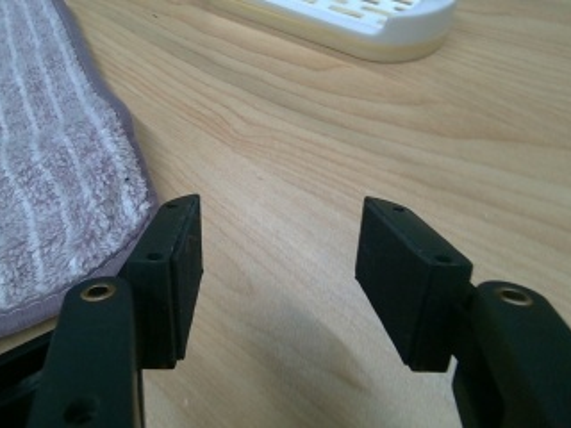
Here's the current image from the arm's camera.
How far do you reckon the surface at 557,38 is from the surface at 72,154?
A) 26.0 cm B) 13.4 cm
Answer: A)
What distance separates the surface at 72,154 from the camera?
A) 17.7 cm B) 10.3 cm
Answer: A)
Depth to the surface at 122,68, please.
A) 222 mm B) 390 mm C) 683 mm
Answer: A)
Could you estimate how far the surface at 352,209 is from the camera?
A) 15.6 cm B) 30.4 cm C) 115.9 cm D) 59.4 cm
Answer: A)
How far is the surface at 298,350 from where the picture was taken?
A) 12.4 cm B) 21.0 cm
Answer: A)
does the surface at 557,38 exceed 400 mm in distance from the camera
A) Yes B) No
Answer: B)
